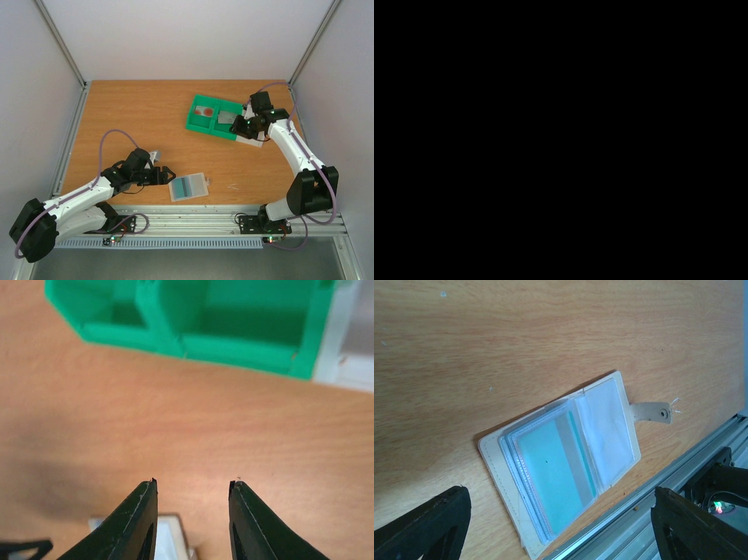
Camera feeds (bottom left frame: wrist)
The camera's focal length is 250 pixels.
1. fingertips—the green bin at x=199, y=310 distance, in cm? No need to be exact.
19 cm.
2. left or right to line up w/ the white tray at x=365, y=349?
Right, as far as I can tell.
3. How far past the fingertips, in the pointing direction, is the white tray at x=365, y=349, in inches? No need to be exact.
About 5 in along the axis.
